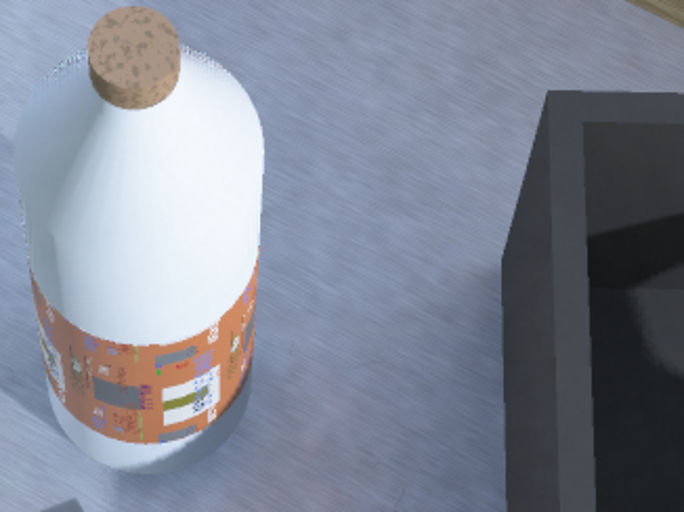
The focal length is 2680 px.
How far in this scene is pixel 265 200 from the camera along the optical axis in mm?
1189

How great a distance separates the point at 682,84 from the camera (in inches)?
48.09

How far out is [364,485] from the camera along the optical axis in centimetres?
114.0

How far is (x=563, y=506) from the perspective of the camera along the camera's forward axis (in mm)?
963

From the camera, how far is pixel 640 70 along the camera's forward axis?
1223mm
